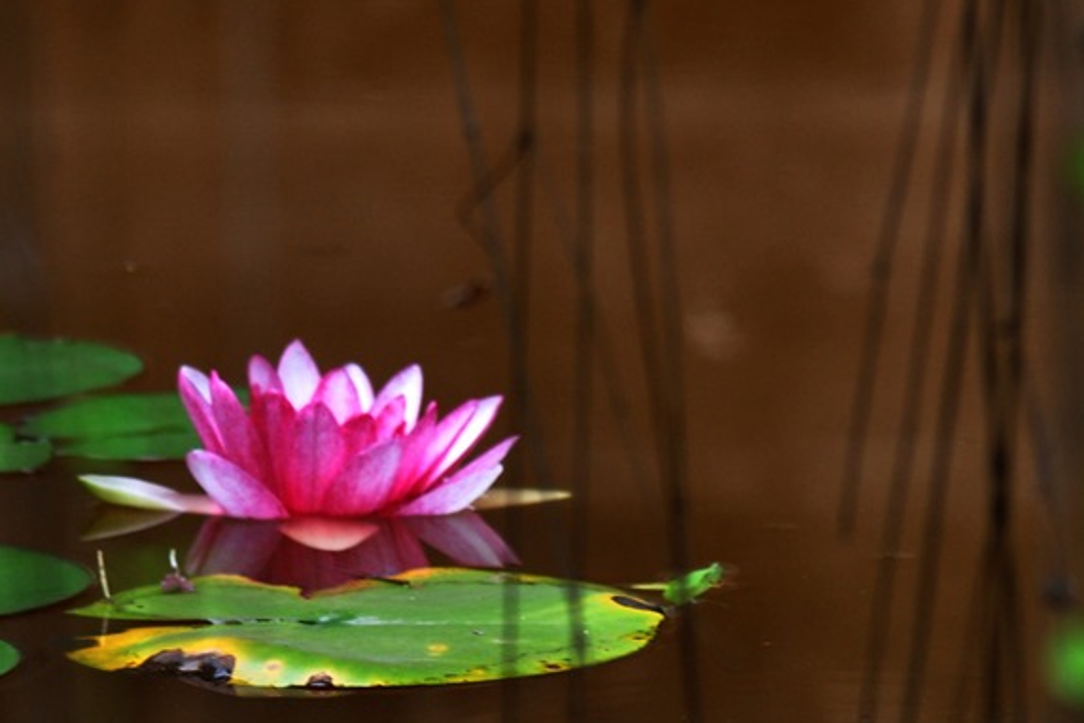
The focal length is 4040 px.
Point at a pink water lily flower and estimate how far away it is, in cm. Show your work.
Pixel: (324, 449)
Endpoints: (84, 483), (513, 440)
Span in the image = sqrt((513 - 84)**2 + (483 - 440)**2) = 431 px
Physical span ~ 12.2 cm
Distance from the camera = focal length * physical span / span in the image = 4040 * 12.2 / 431 = 114.4 cm
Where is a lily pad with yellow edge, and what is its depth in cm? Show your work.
Pixel: (373, 629)
Endpoints: (72, 657), (661, 619)
Span in the image = sqrt((661 - 72)**2 + (657 - 619)**2) = 590 px
Physical span ~ 15.4 cm
Distance from the camera = focal length * physical span / span in the image = 4040 * 15.4 / 590 = 105.5 cm
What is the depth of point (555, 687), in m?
1.04
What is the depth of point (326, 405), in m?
1.13
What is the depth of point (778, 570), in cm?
110.8
